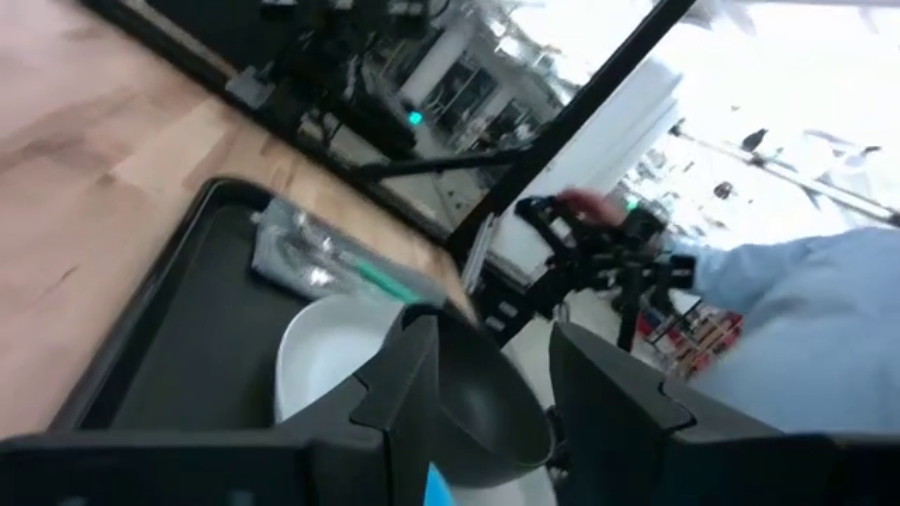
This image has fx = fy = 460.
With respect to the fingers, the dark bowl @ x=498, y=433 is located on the right.
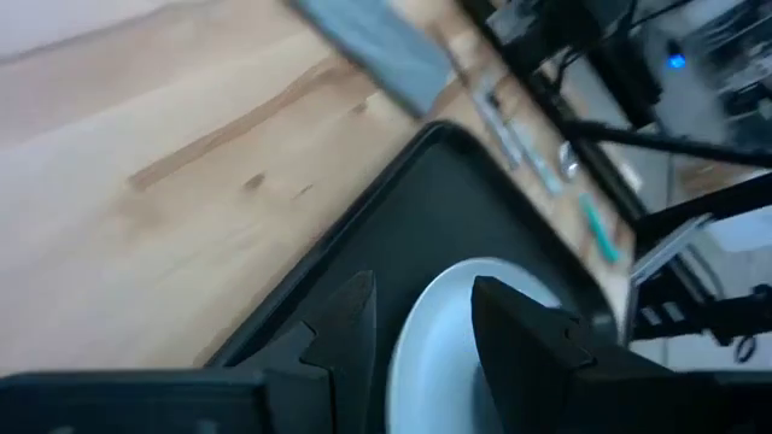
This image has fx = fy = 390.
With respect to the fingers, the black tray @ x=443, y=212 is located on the right.
